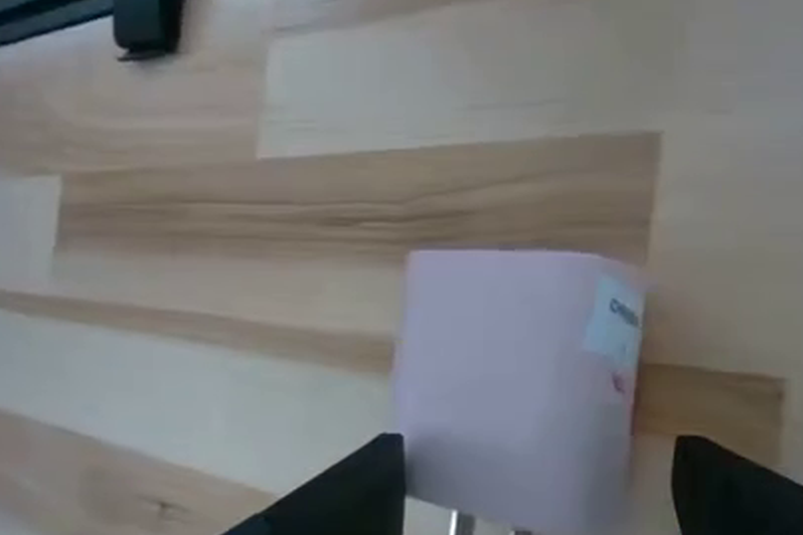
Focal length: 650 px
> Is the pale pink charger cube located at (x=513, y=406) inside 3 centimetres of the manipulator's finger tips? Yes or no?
yes
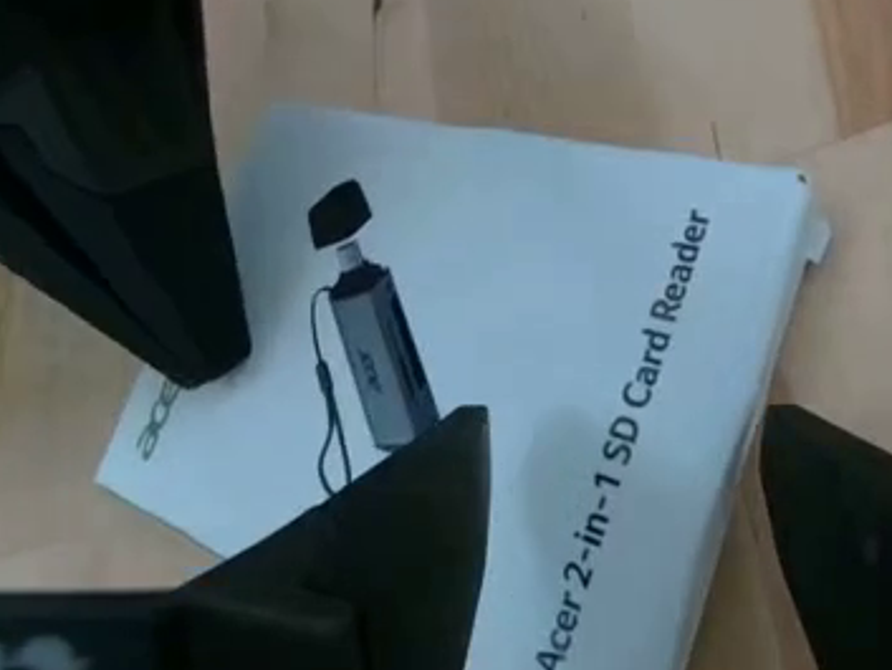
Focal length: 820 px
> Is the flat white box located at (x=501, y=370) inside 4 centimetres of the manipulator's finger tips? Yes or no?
yes
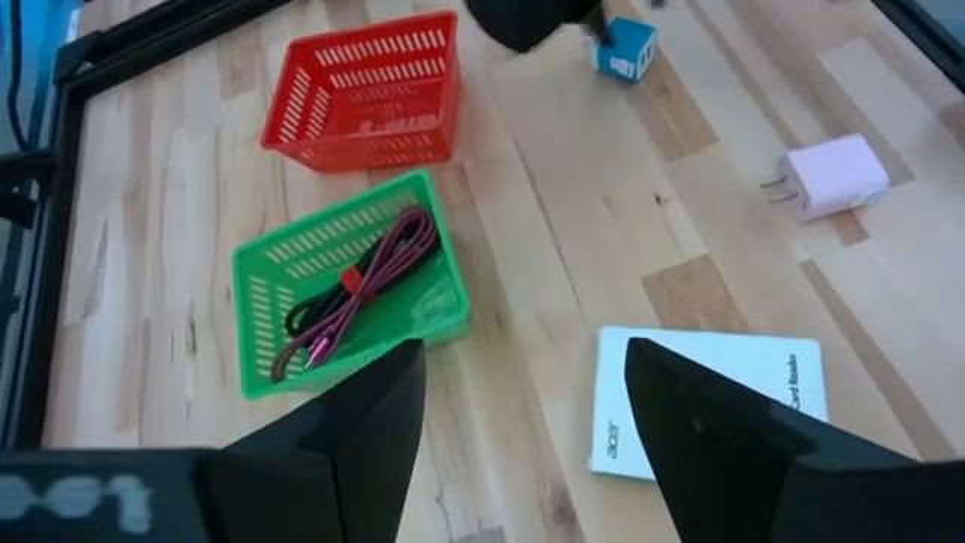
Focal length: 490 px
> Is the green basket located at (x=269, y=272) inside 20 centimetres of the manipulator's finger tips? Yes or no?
no
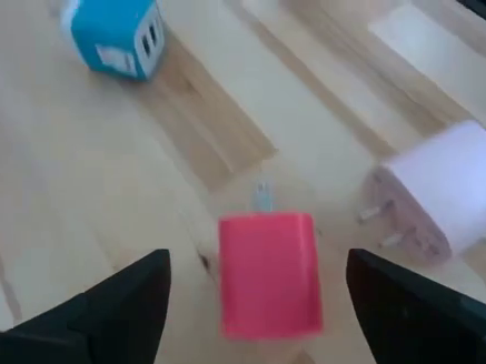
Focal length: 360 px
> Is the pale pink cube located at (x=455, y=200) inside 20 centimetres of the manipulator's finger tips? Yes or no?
yes
